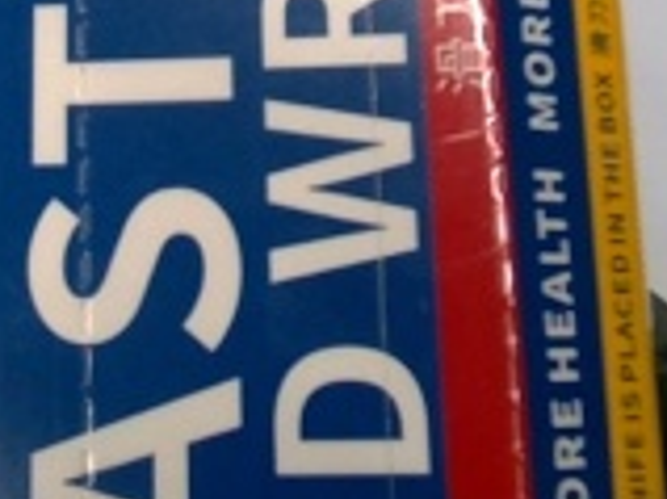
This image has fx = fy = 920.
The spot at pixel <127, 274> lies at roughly 0.067 metres from the camera.
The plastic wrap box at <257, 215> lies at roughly 0.069 metres from the camera.
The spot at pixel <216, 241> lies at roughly 0.068 metres from the camera.
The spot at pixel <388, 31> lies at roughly 0.072 metres from the camera.
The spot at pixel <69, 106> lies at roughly 0.068 metres from the camera.
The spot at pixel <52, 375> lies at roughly 0.065 metres from the camera.
